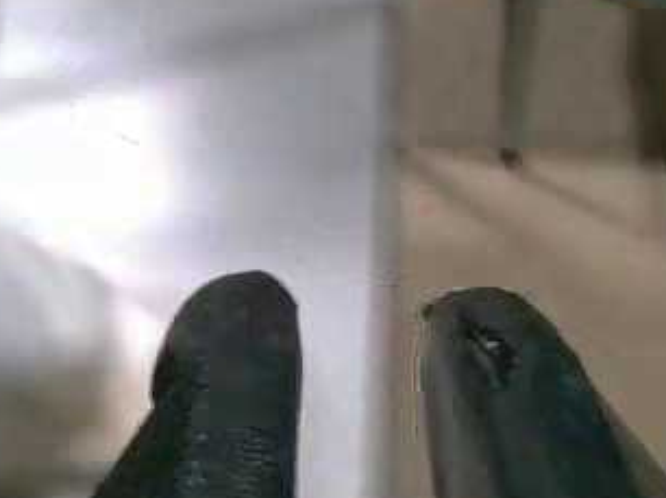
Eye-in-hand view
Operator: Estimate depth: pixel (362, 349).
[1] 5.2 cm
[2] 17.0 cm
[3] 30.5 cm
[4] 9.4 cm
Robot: [2] 17.0 cm
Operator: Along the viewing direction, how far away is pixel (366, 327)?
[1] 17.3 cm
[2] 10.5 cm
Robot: [1] 17.3 cm
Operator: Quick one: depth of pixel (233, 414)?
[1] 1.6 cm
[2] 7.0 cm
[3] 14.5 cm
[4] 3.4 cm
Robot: [2] 7.0 cm
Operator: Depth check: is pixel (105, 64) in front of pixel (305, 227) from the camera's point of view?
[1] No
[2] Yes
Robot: [1] No
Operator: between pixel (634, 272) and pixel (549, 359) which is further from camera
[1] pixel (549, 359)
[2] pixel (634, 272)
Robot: [2] pixel (634, 272)
